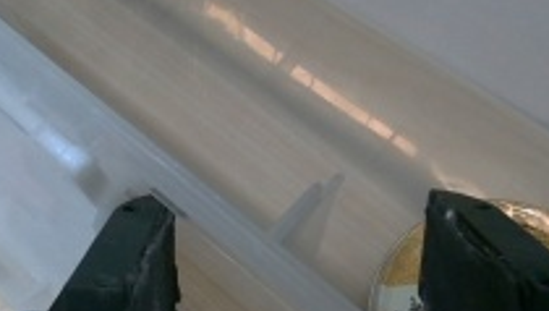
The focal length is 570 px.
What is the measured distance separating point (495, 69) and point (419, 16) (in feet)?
0.112

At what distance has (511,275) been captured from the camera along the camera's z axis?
74 mm

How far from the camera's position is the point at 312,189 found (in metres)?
0.193

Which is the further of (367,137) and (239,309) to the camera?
(367,137)

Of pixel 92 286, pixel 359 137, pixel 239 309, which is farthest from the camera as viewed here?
pixel 359 137

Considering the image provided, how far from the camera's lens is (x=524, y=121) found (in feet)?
0.671

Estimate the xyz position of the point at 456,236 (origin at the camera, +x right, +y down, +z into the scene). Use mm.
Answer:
(28, 13, 88)

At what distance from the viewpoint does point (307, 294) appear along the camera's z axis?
178 mm

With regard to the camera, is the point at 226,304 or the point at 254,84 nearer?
the point at 226,304

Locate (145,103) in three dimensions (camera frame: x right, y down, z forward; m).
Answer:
(-0.047, -0.019, 0.205)

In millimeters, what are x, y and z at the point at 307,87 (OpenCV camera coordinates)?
(12, -24, 209)

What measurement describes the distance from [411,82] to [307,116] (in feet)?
0.133

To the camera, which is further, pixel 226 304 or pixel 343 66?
pixel 343 66

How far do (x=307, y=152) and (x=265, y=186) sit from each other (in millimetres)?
19

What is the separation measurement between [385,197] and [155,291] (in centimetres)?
12.5

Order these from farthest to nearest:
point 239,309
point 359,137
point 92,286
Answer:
point 359,137
point 239,309
point 92,286

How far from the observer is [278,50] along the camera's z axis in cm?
21.5

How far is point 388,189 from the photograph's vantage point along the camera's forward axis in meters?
0.193

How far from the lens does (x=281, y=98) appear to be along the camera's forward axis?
207 millimetres

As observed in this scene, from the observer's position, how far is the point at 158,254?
80mm

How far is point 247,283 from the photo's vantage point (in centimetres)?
17.9
